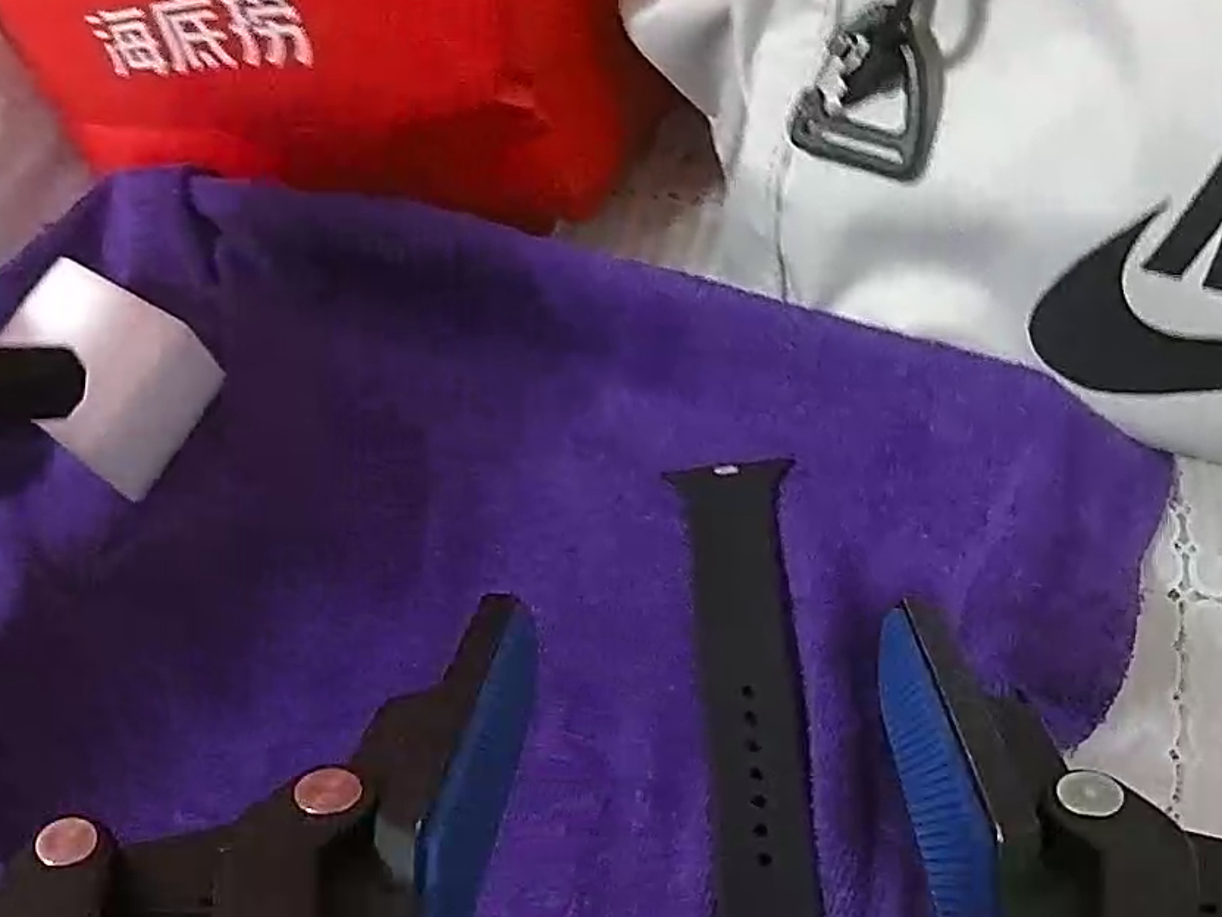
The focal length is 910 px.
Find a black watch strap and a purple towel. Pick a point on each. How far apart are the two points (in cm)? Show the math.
Black watch strap: pixel (757, 739), depth ≈ 18.2 cm
Purple towel: pixel (454, 504), depth ≈ 22.5 cm
Offset across the image ≈ 8.8 cm
Depth offset = 22.5 - 18.2 = 4.3 cm
Straight-line distance = √(offset across the image² + depth offset²) = √(8.8² + 4.3²) = 9.8 cm
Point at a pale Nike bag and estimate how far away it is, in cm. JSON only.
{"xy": [1202, 94], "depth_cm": 15.7}
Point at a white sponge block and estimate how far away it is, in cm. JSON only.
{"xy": [124, 374], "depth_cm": 21.9}
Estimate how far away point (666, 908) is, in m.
0.161
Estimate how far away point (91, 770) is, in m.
0.178
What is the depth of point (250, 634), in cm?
20.4
